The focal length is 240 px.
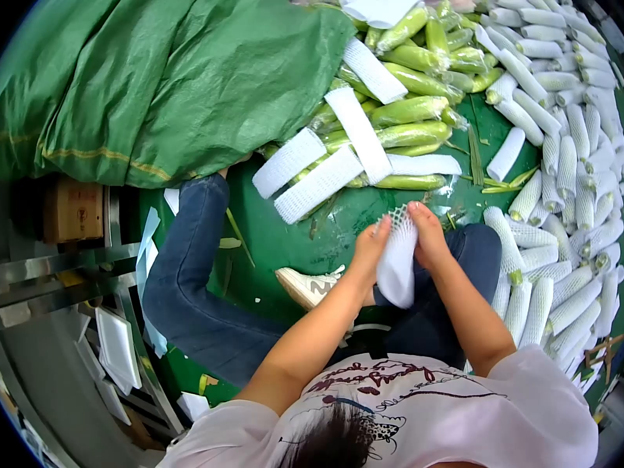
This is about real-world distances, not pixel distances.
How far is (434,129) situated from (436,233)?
29.1 cm

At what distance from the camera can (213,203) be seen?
0.520 m

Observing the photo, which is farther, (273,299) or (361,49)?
(273,299)

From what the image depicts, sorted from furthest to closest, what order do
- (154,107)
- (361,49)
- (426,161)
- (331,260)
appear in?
1. (331,260)
2. (426,161)
3. (361,49)
4. (154,107)

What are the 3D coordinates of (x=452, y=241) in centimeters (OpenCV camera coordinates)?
(32.8, 2.0, 49.1)

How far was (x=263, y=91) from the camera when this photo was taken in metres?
0.424

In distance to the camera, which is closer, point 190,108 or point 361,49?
point 190,108

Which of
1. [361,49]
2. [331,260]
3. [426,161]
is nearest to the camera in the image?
[361,49]

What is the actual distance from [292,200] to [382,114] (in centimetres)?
29.2

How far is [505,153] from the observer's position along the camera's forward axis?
51.3 cm

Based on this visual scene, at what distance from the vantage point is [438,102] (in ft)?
1.362

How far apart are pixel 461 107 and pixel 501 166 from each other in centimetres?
22.6

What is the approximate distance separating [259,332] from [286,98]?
48.7 centimetres

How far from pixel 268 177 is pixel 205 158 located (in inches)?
6.31

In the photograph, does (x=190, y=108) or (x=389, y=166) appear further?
(x=389, y=166)

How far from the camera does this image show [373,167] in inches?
18.94

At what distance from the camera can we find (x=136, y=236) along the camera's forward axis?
735mm

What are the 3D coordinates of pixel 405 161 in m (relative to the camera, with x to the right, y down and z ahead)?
(0.225, -0.178, 0.533)

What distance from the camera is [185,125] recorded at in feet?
1.296

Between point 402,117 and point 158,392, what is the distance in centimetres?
126.6

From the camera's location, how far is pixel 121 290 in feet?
2.109

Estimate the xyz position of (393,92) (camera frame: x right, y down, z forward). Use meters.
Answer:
(0.168, -0.295, 0.416)

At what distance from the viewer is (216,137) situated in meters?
0.431
